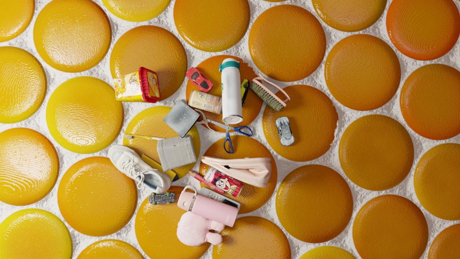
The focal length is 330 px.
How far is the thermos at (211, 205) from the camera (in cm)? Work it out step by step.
Opposite edges: (180, 194), (235, 218)
True size parallel to the image plane ≈ 20.2 cm
Size in pixels = √((235 − 180)² + (218 − 194)²) = 60 px
Distance = focal length × true size / size in pixels = 330 × 20.2 / 60 = 111.1 cm
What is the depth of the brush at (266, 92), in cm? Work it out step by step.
Opposite edges: (254, 77), (285, 106)
True size parallel to the image plane ≈ 14.5 cm
Size in pixels = √((285 − 254)² + (106 − 77)²) = 42 px
Distance = focal length × true size / size in pixels = 330 × 14.5 / 42 = 113.9 cm
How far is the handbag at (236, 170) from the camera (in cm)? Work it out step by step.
Opposite edges: (201, 160), (271, 162)
True size parallel to the image plane ≈ 22.8 cm
Size in pixels = √((271 − 201)² + (162 − 160)²) = 70 px
Distance = focal length × true size / size in pixels = 330 × 22.8 / 70 = 107.5 cm
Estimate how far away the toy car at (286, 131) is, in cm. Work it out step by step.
Opposite edges: (280, 117), (289, 145)
True size parallel to the image plane ≈ 10.4 cm
Size in pixels = √((289 − 280)² + (145 − 117)²) = 29 px
Distance = focal length × true size / size in pixels = 330 × 10.4 / 29 = 118.3 cm
